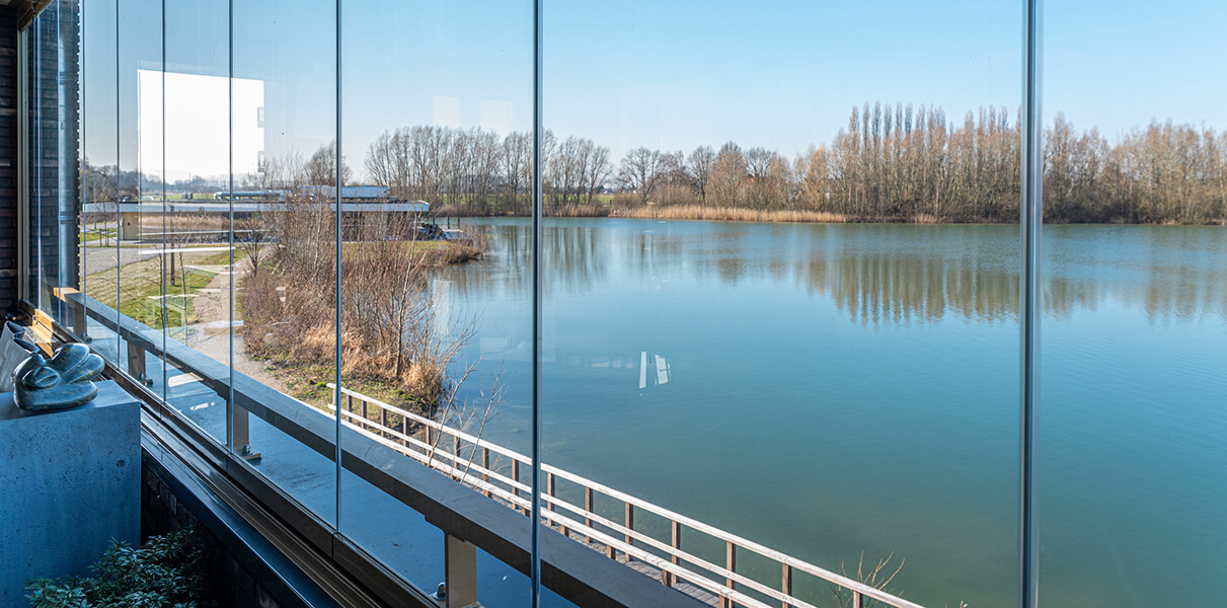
The camera sees the stone sculpture @ column 56, row 377 at a depth of eleven feet.
From where the picture was taken, the spot at column 329, row 42 is about nine feet away.
The estimated depth of the spot at column 470, row 40 from the camera is seven feet.
